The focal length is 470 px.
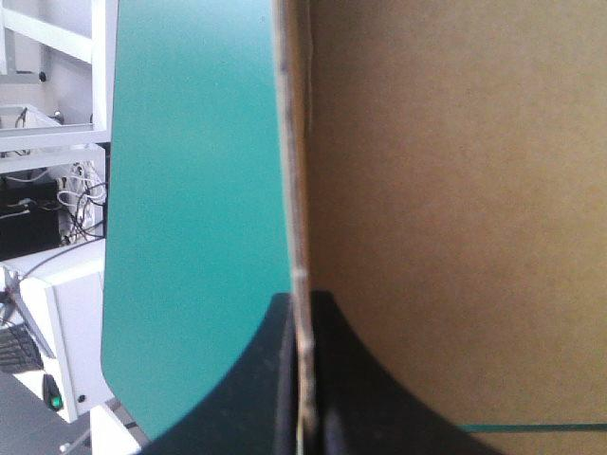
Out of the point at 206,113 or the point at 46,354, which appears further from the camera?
the point at 46,354

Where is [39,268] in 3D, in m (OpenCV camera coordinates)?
(-0.797, 0.198, 1.450)

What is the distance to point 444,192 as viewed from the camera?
152 millimetres

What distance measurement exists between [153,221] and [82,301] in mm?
1072

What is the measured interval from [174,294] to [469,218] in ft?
1.20

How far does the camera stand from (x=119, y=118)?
0.47 meters

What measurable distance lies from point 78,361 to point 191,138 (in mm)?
1230

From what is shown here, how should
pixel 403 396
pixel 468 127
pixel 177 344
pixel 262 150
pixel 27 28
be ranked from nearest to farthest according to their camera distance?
pixel 403 396 → pixel 468 127 → pixel 262 150 → pixel 177 344 → pixel 27 28

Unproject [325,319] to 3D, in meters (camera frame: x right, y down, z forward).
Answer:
(0.006, 0.025, 0.099)

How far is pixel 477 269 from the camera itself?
0.16 meters

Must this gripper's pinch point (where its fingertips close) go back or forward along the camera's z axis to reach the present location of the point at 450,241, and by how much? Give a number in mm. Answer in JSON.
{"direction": "forward", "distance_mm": 35}

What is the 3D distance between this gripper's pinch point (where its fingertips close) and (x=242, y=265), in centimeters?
26.7

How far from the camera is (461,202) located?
0.501ft

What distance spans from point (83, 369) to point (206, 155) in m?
1.25

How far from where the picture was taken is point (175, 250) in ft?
1.46

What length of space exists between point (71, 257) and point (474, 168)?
5.246ft

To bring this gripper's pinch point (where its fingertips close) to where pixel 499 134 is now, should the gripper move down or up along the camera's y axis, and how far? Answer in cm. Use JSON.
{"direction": "up", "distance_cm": 5.4}

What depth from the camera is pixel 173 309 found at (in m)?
0.47

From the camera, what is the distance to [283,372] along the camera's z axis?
0.08 metres

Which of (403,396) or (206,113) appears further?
(206,113)

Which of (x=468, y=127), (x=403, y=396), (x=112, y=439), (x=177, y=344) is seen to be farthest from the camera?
(x=112, y=439)

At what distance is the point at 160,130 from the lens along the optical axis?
0.42m

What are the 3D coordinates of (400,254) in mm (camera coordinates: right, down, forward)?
(34, 17, 156)

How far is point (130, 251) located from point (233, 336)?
17.2 cm

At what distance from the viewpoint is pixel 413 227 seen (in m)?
0.15

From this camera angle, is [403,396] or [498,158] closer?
[403,396]

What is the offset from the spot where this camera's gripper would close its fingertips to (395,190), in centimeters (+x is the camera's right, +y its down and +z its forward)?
(3.0, -3.6, 3.3)
